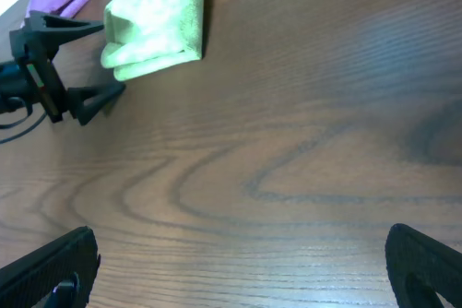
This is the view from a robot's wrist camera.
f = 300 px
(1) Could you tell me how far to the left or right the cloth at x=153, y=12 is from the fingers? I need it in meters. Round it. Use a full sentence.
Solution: The lateral move that lines the hand up with the cloth at x=153, y=12 is 0.10 metres left.
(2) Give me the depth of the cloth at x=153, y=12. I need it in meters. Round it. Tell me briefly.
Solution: The cloth at x=153, y=12 sits 0.37 metres from the camera.
